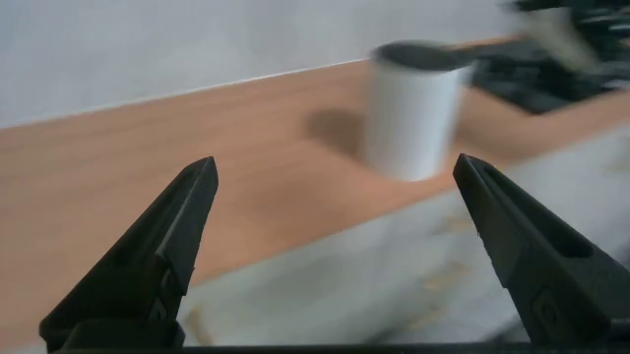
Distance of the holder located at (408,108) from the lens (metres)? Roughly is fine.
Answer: Looking through the camera, the holder located at (408,108) is about 0.49 metres away.
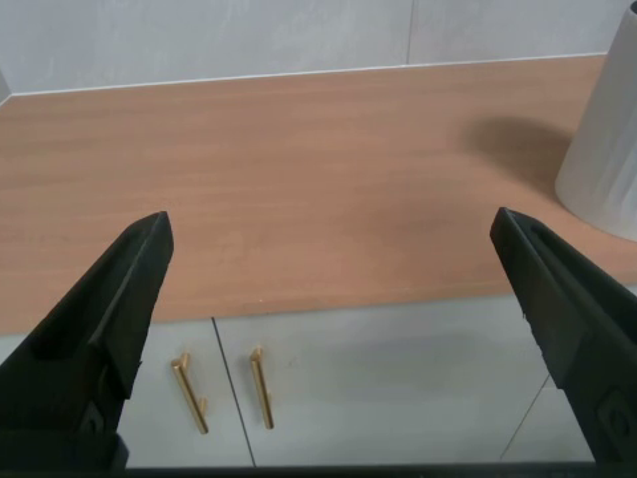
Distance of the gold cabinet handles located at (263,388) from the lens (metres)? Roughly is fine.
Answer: Looking through the camera, the gold cabinet handles located at (263,388) is about 0.48 metres away.
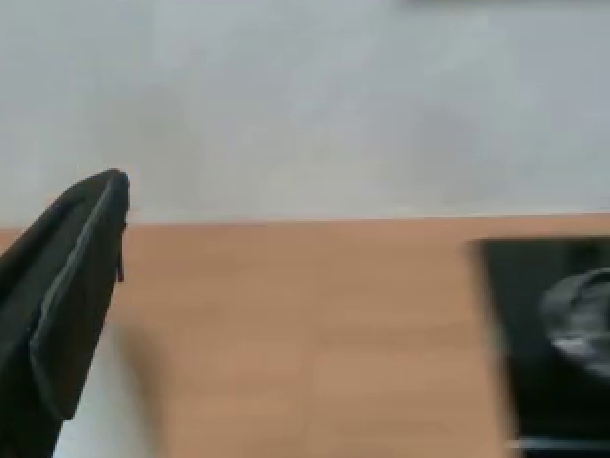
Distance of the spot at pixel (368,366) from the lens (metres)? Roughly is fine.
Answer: Looking through the camera, the spot at pixel (368,366) is about 0.67 metres away.
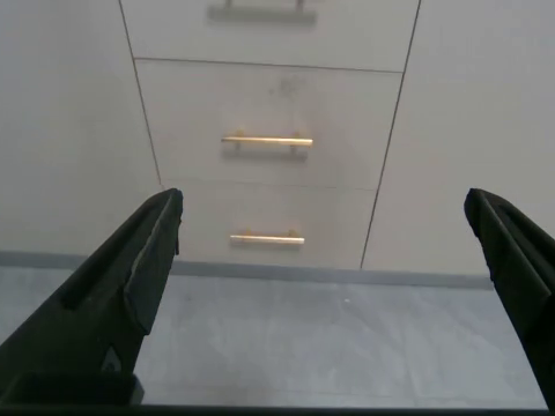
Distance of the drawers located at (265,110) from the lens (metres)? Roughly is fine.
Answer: Looking through the camera, the drawers located at (265,110) is about 0.63 metres away.
